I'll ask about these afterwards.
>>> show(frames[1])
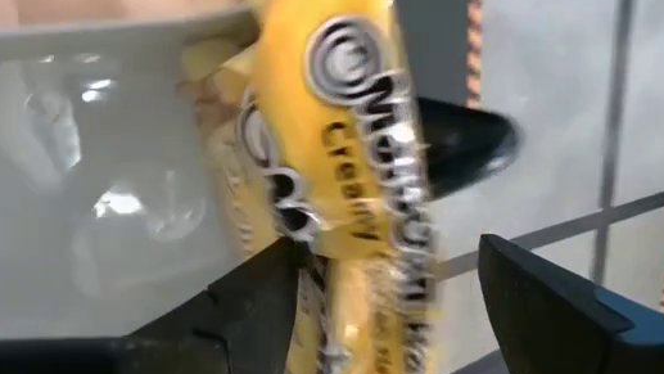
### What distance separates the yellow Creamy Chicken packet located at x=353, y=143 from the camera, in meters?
0.079

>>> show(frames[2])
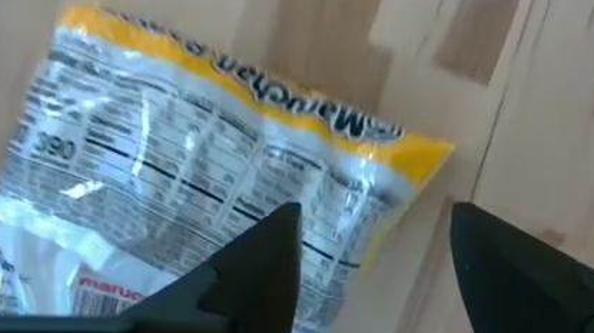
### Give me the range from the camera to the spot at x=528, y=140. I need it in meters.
0.151

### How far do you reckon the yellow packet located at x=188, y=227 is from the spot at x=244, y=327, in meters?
0.074

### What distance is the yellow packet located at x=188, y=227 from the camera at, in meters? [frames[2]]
0.133

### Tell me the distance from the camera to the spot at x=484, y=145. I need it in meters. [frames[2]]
0.153

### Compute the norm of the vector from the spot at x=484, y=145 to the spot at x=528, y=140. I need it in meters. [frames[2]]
0.015

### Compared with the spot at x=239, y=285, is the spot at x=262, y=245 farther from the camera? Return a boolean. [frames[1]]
true

